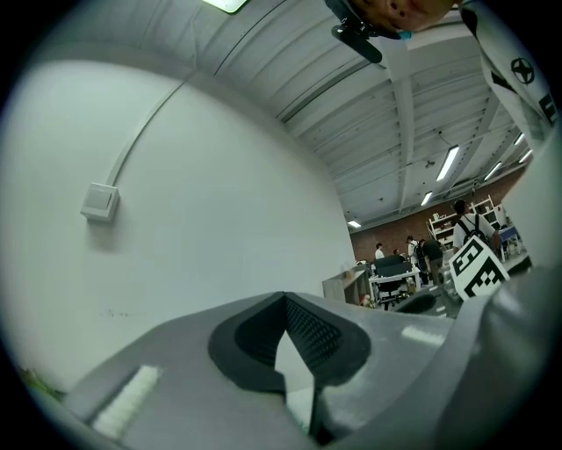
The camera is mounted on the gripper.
The estimated depth of the spot at pixel 308,104 from the camera is 1002 mm.
Of the spot at pixel 272,169 and the spot at pixel 288,262, the one farther from the camera is the spot at pixel 272,169.
The range offset of the spot at pixel 357,215 beyond the spot at pixel 172,192 is 4081 mm.
